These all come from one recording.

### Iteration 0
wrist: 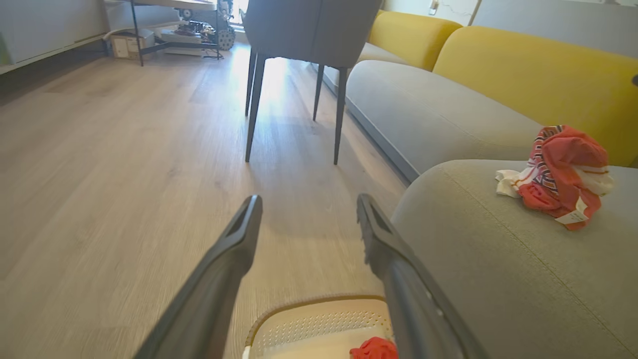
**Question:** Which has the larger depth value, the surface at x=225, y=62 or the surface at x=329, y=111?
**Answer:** the surface at x=225, y=62

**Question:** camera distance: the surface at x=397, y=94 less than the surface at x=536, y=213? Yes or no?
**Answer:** no

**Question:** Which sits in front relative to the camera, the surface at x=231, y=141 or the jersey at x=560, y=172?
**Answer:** the jersey at x=560, y=172


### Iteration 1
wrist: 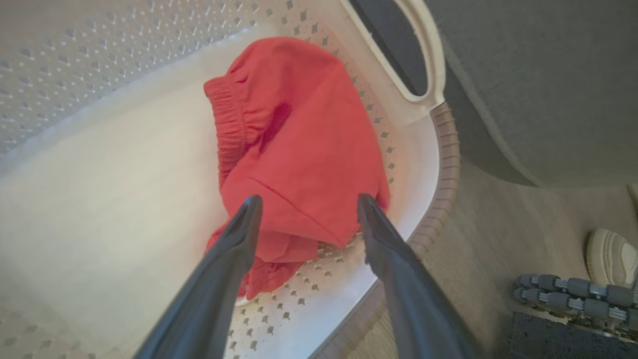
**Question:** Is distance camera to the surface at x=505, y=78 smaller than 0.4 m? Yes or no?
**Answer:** yes

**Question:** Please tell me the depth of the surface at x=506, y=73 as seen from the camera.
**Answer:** ~0.19 m

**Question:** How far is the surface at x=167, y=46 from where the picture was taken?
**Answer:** ~0.18 m

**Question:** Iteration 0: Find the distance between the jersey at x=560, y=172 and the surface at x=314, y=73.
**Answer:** ~2.33 m

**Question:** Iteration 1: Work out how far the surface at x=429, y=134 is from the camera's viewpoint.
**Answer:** ~0.16 m


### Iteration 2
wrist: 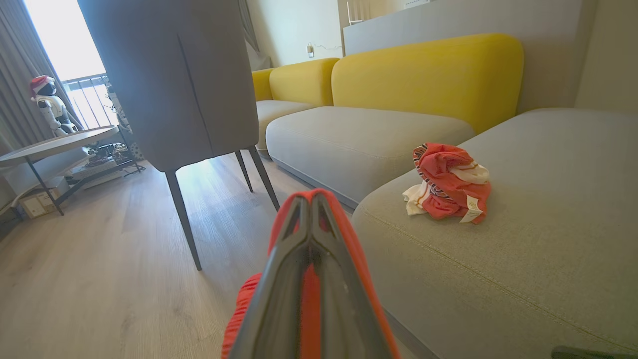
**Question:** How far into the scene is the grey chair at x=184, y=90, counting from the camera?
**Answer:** ~0.69 m

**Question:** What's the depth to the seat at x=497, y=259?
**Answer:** ~0.36 m

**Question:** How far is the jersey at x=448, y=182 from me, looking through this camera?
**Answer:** ~0.42 m


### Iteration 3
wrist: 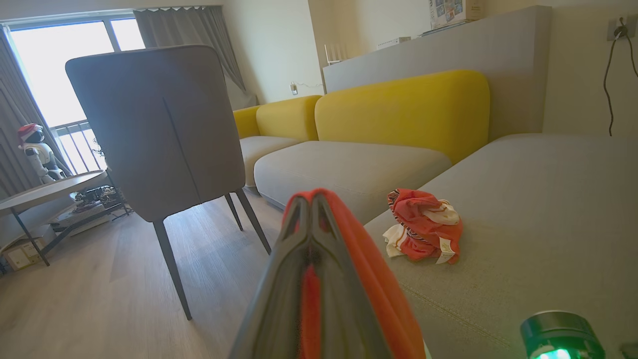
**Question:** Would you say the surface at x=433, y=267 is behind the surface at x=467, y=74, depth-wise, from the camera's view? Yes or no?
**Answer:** no

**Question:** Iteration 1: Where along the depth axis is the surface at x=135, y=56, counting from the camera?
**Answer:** ~0.17 m


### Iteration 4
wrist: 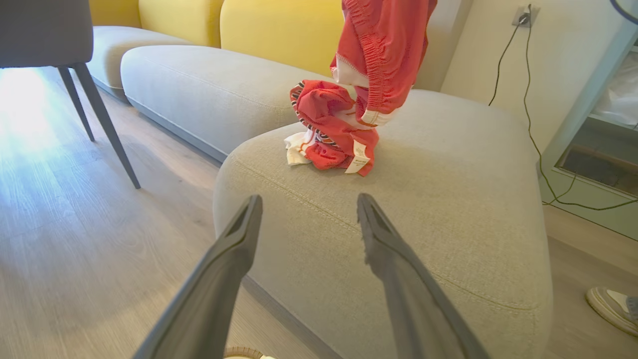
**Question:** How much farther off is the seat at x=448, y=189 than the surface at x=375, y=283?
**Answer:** ~0.07 m

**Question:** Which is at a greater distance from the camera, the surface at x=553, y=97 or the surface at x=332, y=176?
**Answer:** the surface at x=553, y=97

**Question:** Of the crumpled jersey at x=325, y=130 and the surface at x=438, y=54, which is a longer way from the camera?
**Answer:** the surface at x=438, y=54


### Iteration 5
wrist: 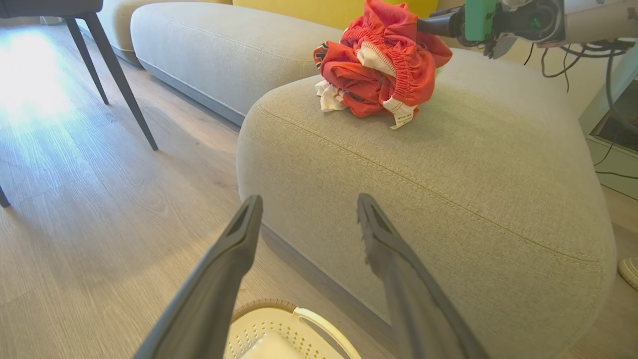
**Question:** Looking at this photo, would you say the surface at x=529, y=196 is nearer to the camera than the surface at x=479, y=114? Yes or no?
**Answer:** yes

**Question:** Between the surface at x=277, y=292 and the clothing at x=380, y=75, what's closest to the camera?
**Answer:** the clothing at x=380, y=75

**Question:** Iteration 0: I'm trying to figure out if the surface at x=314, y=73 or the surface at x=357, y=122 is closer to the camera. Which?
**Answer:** the surface at x=357, y=122

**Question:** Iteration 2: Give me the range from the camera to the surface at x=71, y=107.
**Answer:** ~2.70 m

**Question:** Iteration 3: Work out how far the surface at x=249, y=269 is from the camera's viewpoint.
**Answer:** ~1.11 m

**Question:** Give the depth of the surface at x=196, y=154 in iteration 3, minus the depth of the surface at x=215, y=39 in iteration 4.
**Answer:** -0.84 m

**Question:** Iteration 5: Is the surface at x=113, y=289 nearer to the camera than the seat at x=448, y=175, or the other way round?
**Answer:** the seat at x=448, y=175

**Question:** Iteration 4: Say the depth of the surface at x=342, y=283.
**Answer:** ~0.32 m

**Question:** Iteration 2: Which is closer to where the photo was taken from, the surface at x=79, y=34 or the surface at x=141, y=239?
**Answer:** the surface at x=141, y=239

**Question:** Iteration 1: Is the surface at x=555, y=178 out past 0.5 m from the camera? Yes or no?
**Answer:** no

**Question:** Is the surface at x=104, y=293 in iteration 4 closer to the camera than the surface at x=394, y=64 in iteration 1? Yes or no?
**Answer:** no

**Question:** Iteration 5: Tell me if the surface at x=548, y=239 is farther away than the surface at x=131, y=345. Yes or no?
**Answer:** no

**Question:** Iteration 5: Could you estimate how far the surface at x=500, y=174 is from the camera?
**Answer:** ~0.27 m

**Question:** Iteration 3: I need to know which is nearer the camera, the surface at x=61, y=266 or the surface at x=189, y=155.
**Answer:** the surface at x=189, y=155

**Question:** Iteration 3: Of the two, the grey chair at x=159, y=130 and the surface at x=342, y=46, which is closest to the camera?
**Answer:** the grey chair at x=159, y=130

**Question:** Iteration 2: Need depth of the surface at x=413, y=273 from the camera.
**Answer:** ~0.45 m

